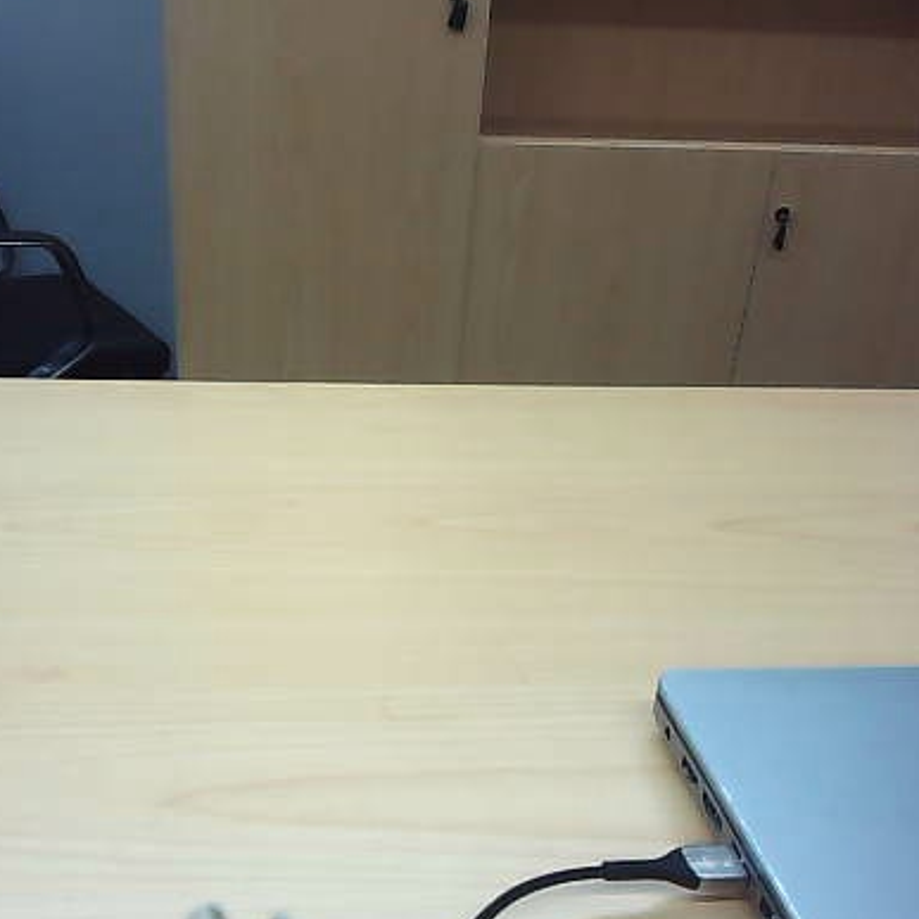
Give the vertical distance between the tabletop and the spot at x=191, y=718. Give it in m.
Around 0.000m
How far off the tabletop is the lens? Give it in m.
Around 0.236m
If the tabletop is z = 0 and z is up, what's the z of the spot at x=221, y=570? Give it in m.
Around 0.000m
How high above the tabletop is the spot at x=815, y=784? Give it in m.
Around 0.021m
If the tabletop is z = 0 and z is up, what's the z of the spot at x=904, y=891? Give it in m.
Around 0.020m
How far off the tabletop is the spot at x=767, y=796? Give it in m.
Around 0.021m
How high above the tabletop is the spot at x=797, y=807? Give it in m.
Around 0.021m
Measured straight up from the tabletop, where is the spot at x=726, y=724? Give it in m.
Around 0.022m
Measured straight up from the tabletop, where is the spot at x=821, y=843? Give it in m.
Around 0.021m
